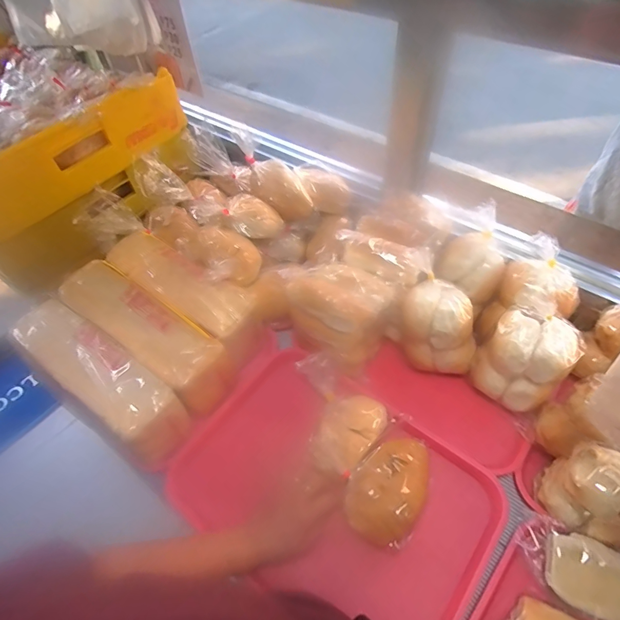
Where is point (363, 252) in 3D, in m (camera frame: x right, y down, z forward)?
(0.085, -0.092, 0.630)

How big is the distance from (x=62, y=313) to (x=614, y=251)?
36.47 inches

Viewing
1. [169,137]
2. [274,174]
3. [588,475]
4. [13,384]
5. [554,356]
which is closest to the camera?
[588,475]

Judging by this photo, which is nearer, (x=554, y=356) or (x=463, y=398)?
(x=554, y=356)

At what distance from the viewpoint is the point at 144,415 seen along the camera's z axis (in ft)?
1.73

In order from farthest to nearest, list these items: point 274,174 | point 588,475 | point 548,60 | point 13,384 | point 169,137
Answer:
point 548,60 > point 13,384 > point 169,137 > point 274,174 > point 588,475

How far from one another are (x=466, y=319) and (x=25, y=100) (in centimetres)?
86.7

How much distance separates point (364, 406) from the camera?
568 millimetres

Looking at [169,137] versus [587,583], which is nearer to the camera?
[587,583]

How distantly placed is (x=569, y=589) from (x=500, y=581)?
7.2cm

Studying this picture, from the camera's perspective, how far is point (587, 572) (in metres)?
0.45

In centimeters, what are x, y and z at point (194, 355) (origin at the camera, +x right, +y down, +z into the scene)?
(-16.9, 6.7, 57.8)

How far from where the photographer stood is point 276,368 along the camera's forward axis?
0.65 metres

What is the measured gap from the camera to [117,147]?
0.76 m

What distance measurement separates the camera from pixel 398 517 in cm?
49.3

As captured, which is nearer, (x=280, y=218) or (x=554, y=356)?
(x=554, y=356)

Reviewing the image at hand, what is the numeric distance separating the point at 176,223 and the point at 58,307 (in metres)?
0.26

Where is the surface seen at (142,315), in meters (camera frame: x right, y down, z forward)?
(-0.265, 0.009, 0.622)

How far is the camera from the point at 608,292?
58.4 cm

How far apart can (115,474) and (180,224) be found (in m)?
1.16

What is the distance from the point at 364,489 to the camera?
1.658 ft

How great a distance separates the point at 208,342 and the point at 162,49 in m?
0.72

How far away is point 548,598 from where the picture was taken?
0.46 metres
